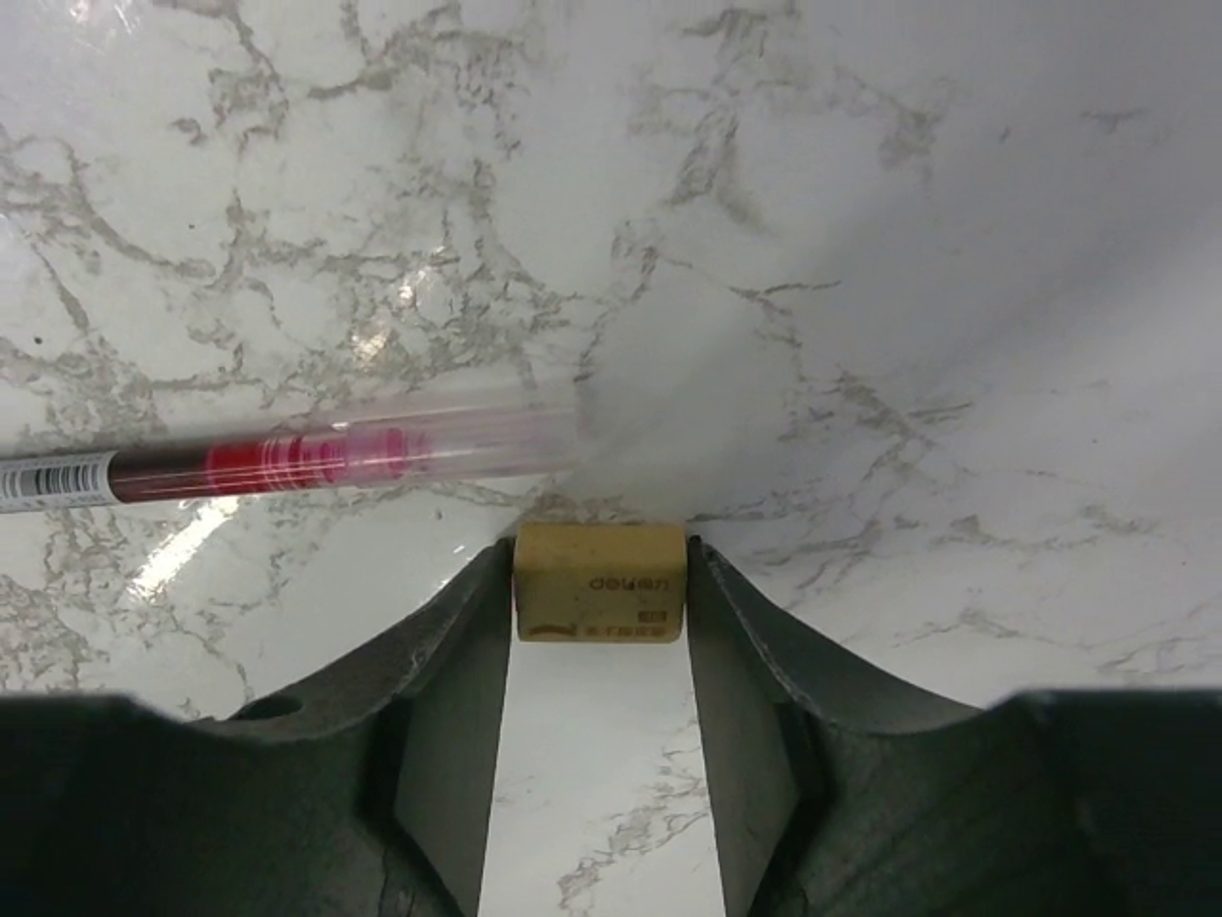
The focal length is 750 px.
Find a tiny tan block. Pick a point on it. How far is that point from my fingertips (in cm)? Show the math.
Where the fingertips would meet: pixel (597, 564), depth ≈ 14.9 cm
Tiny tan block: pixel (598, 589), depth ≈ 14.0 cm
Forward = object depth - fingertip depth = 14.0 - 14.9 = -0.9 cm
Right of the fingertips ≈ 0.0 cm
Down from the fingertips ≈ 0.3 cm
Total distance = √(forward² + right² + down²) = √((-0.9)² + 0.0² + 0.3²) = 0.9 cm
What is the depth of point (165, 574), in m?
0.154
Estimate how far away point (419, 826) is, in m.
0.073
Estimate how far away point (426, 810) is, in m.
0.076
